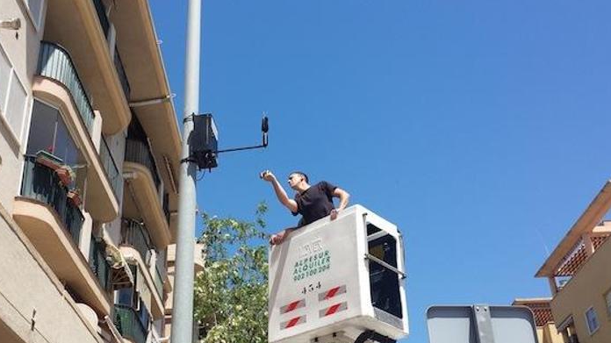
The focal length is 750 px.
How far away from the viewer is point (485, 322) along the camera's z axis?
471 cm

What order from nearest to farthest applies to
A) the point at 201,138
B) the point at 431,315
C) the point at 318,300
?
the point at 431,315
the point at 318,300
the point at 201,138

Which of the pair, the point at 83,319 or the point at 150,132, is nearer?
the point at 83,319

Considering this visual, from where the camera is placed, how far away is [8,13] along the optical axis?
12695 mm

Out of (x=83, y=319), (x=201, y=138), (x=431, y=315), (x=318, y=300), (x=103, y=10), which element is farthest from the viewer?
(x=103, y=10)

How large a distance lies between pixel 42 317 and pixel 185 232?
3099 millimetres

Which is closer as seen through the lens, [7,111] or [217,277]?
[7,111]

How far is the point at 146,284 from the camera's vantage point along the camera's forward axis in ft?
73.2

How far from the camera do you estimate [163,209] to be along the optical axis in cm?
2670

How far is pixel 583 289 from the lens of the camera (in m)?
41.8

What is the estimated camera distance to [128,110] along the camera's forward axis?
1952cm

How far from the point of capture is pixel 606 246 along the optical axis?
38.6m

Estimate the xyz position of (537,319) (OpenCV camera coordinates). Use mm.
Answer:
(15521, 9934, 50525)

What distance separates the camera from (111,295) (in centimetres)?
1873

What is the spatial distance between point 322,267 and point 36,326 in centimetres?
435

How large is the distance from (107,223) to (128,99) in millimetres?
4237

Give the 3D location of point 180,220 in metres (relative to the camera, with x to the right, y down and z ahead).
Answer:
(-1.28, 0.50, 7.60)

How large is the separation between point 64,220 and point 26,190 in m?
1.68

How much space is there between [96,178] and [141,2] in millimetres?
5299

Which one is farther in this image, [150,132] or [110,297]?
[150,132]

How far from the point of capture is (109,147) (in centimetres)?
2004

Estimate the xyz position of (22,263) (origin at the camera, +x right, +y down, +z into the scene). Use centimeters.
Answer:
(-341, 111, 886)

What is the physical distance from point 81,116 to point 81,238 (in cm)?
278
